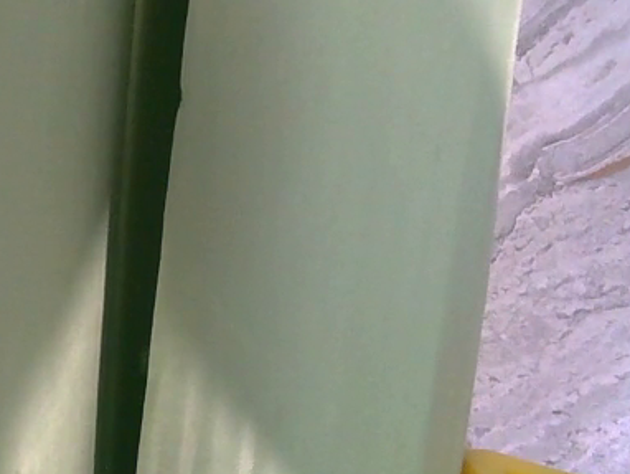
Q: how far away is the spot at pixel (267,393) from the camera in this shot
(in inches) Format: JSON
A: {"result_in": 2.8}
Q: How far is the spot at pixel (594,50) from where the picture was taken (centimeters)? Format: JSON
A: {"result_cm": 17.0}
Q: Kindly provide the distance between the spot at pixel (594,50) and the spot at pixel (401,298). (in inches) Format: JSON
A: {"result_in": 5.0}
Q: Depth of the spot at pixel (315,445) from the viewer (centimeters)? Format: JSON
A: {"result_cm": 7.1}
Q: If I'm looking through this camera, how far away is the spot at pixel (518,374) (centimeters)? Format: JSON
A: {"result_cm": 17.8}
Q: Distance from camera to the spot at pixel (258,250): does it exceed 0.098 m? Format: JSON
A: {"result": false}
